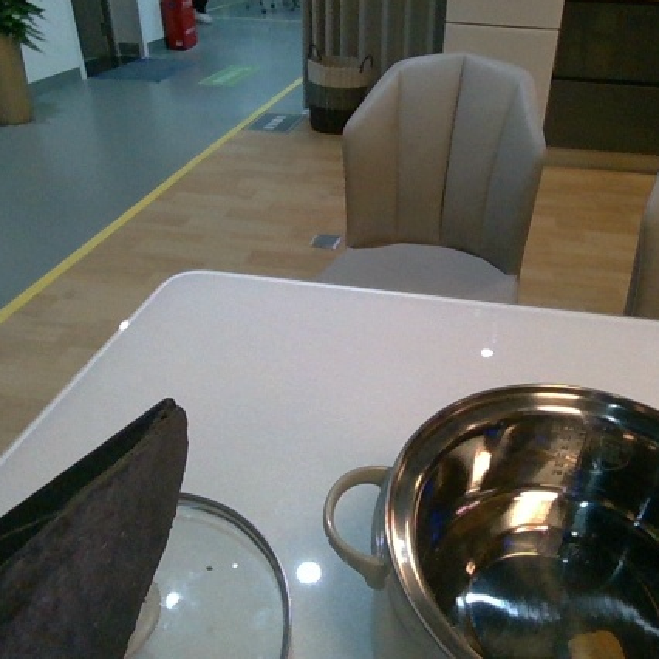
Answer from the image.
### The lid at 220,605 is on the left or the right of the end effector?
Horizontally, the lid at 220,605 is offset from the gripper to the left.

